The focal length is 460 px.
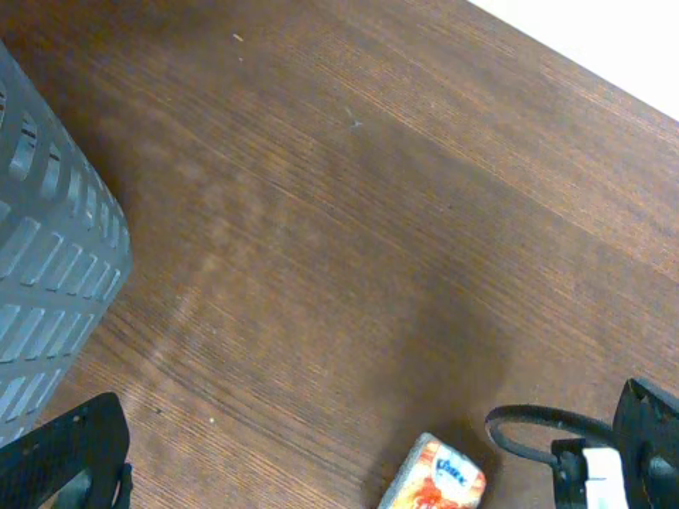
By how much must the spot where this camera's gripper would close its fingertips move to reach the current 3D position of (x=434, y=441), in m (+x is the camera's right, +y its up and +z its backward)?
(0.062, -0.095, -0.216)

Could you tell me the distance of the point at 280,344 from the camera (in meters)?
0.343

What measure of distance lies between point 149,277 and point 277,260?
0.313 ft

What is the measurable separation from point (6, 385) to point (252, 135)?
238mm

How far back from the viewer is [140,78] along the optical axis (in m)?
0.384

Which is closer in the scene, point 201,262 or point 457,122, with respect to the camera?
point 201,262

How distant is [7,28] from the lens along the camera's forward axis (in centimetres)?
38.5

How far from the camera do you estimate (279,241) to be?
14.21 inches

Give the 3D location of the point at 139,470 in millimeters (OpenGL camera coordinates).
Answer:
(-136, -148, -318)

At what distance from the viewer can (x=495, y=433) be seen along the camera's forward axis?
0.335 meters

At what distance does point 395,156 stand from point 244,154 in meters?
0.124

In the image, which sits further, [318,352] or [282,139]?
[282,139]

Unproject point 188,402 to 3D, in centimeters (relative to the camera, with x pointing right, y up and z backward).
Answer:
(-10.7, -10.5, -33.0)

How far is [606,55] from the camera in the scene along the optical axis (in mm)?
401

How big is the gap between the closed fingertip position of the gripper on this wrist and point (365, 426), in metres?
0.257

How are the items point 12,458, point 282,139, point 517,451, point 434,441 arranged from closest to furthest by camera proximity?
point 12,458 < point 434,441 < point 517,451 < point 282,139

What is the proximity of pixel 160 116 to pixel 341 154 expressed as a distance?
0.150 m

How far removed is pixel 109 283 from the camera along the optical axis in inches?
12.38

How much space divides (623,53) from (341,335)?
346mm

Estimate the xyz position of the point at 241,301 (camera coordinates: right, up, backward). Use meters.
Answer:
(-0.073, -0.036, -0.348)

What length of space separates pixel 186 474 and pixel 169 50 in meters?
0.334

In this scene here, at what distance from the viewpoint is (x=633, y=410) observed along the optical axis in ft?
0.265

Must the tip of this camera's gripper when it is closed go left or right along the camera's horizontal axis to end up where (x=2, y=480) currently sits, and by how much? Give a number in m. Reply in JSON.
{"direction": "left", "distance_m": 0.051}

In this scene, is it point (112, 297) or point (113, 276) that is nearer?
point (113, 276)

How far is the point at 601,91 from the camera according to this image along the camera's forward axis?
0.414 m

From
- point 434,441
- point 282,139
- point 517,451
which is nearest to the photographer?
point 434,441

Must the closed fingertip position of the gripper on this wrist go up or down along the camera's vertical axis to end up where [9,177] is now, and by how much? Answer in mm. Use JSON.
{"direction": "up", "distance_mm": 61}
